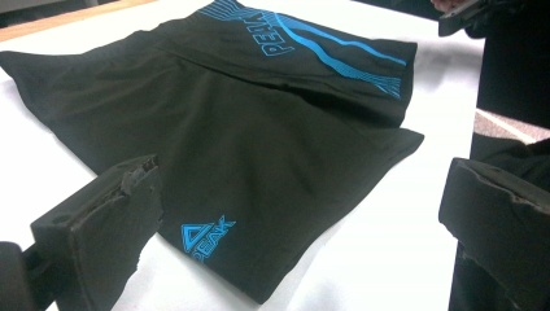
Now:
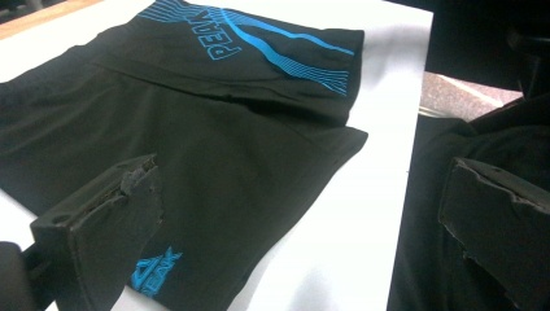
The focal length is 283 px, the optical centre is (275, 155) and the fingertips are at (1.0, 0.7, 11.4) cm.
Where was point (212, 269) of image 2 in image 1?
[266, 242]
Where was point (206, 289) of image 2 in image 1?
[260, 260]
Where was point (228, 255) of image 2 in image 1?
[283, 231]
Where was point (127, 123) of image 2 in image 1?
[184, 100]
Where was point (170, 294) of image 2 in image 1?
[222, 260]
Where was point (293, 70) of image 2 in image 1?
[346, 72]
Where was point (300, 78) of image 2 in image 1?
[353, 78]
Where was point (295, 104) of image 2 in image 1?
[350, 99]
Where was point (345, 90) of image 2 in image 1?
[399, 94]
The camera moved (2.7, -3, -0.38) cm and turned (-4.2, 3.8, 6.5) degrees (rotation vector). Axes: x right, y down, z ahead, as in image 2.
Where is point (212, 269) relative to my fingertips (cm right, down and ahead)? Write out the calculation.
Same point in image 1: (266, 242)
Lens distortion: small
With the camera's turn undone = (266, 242) rotated by (4.2, -3.8, -6.5) degrees = (256, 222)
Disparity in y = 222 - 269 = -47 px
Pixels from centre = 222 - 155 = 67 px
Depth = (focal length * move down - pixels from centre * move ahead) / disparity = (283 * (-3) - 67 * (-0.38)) / (-47) = (-849 - (-25.46)) / (-47) = -823.54 / (-47) = 17.5 cm
Right of the camera = (x - centre x) * depth / focal length = (212 - 275) * 17.5 / 283 = -3.9 cm
Down from the camera = (y - centre y) * depth / focal length = (269 - 155) * 17.5 / 283 = 7.0 cm
Offset = (right, down, depth) - fingertips = (-3.9, 7.0, 17.5) - (1.0, 0.7, 11.4) = (-4.9, 6.3, 6.1) cm
Between the fingers? no
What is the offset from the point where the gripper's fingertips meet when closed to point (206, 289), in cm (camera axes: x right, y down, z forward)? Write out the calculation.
Same point in image 1: (260, 260)
Lens distortion: small
With the camera's turn undone = (260, 260) rotated by (4.2, -3.8, -6.5) degrees = (252, 239)
Disparity in y = 239 - 289 = -50 px
Pixels from centre = 239 - 155 = 84 px
Depth = (focal length * move down - pixels from centre * move ahead) / disparity = (283 * (-3) - 84 * (-0.38)) / (-50) = (-849 - (-31.92)) / (-50) = -817.08 / (-50) = 16.3 cm
Right of the camera = (x - centre x) * depth / focal length = (206 - 275) * 16.3 / 283 = -4.0 cm
Down from the camera = (y - centre y) * depth / focal length = (289 - 155) * 16.3 / 283 = 7.7 cm
Offset = (right, down, depth) - fingertips = (-4.0, 7.7, 16.3) - (1.0, 0.7, 11.4) = (-5.0, 7.0, 4.9) cm
Between the fingers? no
